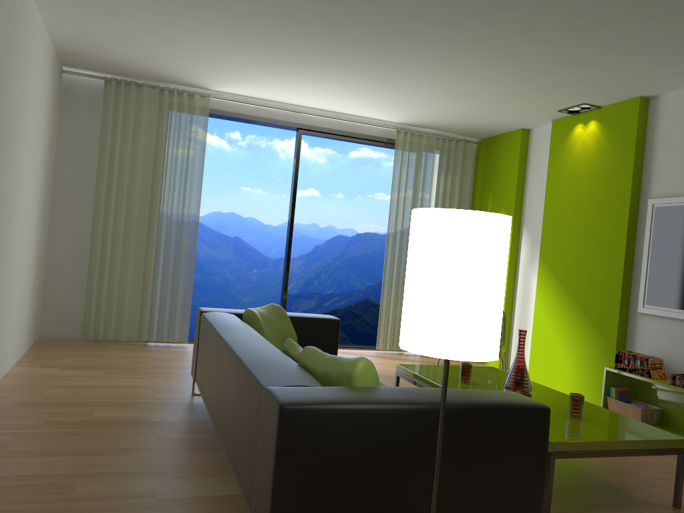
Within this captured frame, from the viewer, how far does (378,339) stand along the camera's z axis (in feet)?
22.5

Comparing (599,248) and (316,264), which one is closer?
(599,248)

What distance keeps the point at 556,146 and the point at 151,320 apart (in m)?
4.43

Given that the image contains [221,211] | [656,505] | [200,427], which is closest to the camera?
[656,505]

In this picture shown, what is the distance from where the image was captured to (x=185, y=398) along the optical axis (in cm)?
408

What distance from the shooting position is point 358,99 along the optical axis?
5.91 meters

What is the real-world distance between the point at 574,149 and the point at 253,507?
4.79 meters

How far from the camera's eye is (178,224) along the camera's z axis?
19.9 ft

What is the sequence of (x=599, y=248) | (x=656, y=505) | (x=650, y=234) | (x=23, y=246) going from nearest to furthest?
(x=656, y=505), (x=23, y=246), (x=650, y=234), (x=599, y=248)

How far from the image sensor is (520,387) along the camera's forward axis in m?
3.45

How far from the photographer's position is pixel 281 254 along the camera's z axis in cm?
1282

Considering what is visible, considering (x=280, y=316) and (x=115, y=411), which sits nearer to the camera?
(x=115, y=411)

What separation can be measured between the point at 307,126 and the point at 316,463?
518 cm

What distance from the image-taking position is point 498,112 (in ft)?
19.3

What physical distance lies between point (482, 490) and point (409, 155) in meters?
5.24

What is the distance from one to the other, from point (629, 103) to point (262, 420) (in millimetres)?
4482

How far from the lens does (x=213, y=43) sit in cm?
463

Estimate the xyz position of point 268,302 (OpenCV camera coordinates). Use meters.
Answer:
(-1.59, 0.99, 12.79)

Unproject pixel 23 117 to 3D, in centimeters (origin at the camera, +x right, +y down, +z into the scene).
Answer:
(-220, -96, 409)

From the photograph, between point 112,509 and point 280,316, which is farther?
point 280,316

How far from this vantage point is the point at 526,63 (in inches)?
174

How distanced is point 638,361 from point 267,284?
909 cm

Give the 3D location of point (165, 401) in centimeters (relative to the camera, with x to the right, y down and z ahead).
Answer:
(-118, 97, 396)
